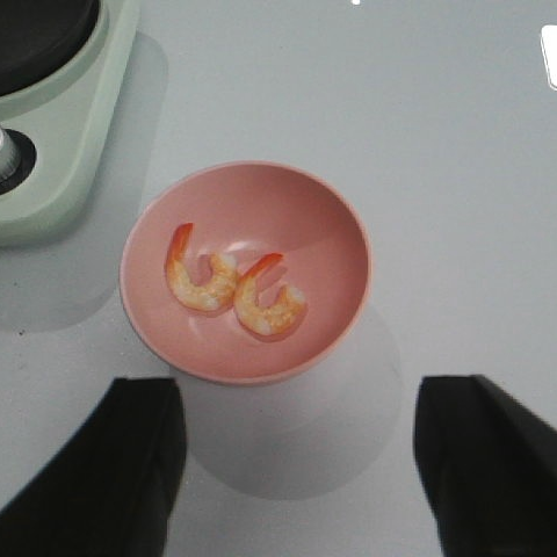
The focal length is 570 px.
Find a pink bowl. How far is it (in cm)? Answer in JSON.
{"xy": [250, 209], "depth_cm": 35.2}
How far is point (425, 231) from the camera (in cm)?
38.2
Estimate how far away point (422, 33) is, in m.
0.47
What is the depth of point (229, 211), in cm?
35.0
